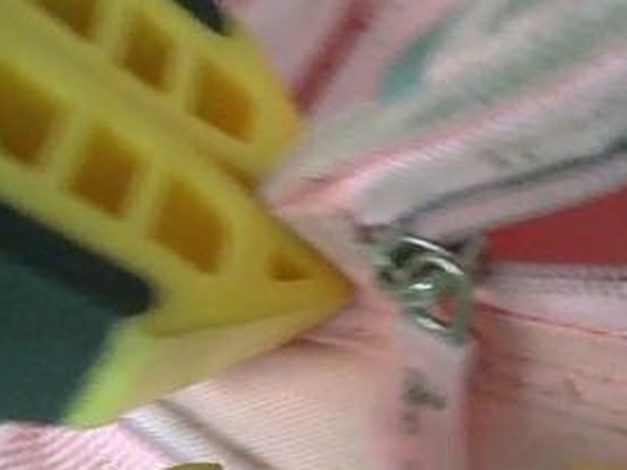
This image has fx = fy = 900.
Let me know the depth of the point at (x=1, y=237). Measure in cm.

9.0 cm

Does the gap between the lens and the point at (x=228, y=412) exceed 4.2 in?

yep

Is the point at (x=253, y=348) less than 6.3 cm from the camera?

nope

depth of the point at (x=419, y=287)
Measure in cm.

11.1 cm

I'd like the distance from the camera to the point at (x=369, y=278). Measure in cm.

11.8 cm

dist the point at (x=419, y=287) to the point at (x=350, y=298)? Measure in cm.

1.4 cm

